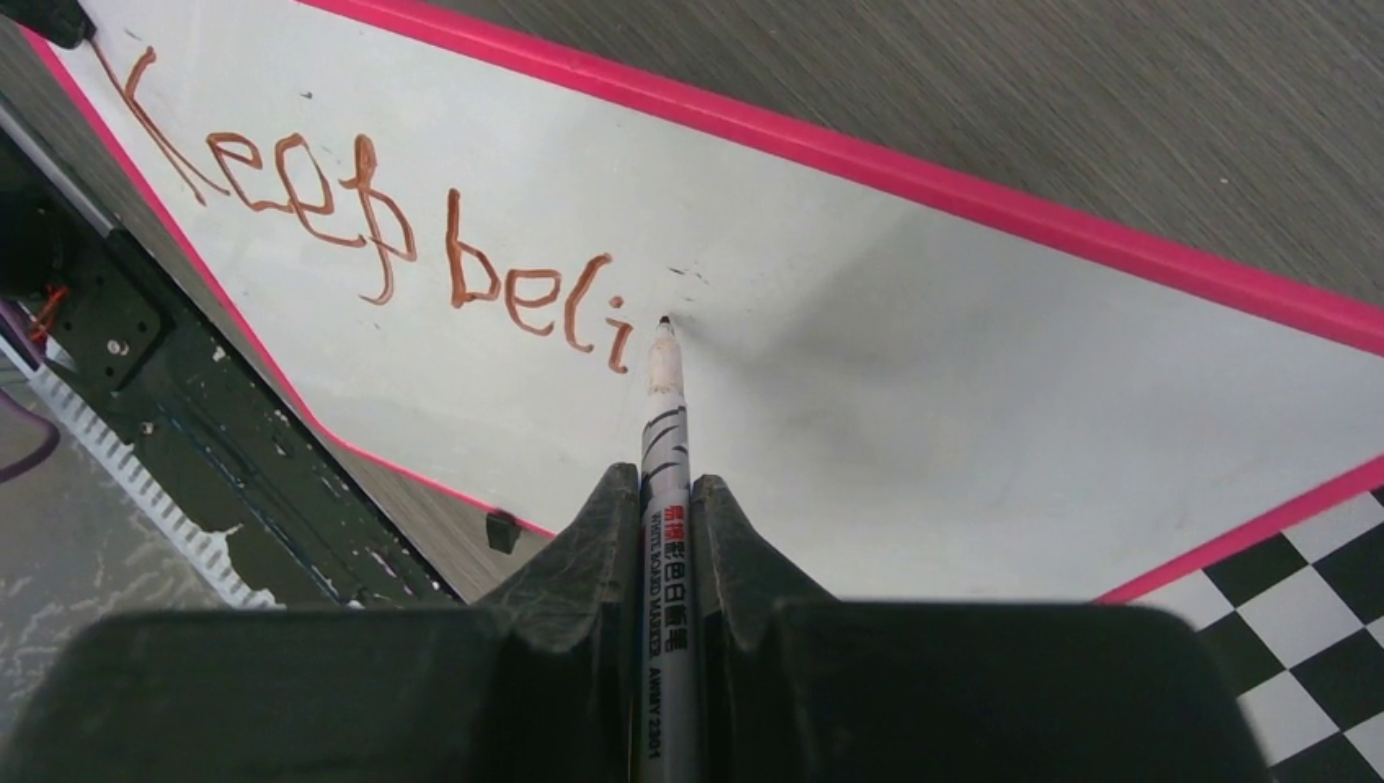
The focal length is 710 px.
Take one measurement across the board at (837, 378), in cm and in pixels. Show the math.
Physical size ≈ 34.7 cm
Endpoints: (116, 151), (1291, 521)
Size in the image = √((1291 − 116)² + (521 − 151)²) = 1232 px
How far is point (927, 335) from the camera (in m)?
0.159
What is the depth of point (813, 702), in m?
0.034
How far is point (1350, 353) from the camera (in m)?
0.123
